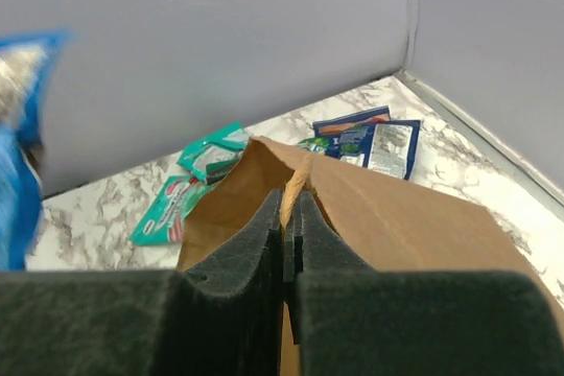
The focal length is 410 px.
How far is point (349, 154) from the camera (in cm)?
60.4
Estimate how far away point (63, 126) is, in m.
0.658
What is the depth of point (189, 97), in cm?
71.2
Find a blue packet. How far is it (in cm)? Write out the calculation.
Pixel: (383, 147)
Edge pixels: (337, 138), (416, 150)
Size in the image = sqrt((416 - 337)^2 + (150 - 138)^2) = 80 px
Physical size: about 11.8 cm
Depth = focal length * physical size / size in the image = 410 * 11.8 / 80 = 60.5 cm
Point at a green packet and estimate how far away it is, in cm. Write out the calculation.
Pixel: (161, 226)
Edge pixels: (151, 243), (194, 179)
Size in the image = sqrt((194 - 151)^2 + (243 - 179)^2) = 77 px
Physical size: about 11.9 cm
Depth = focal length * physical size / size in the image = 410 * 11.9 / 77 = 63.4 cm
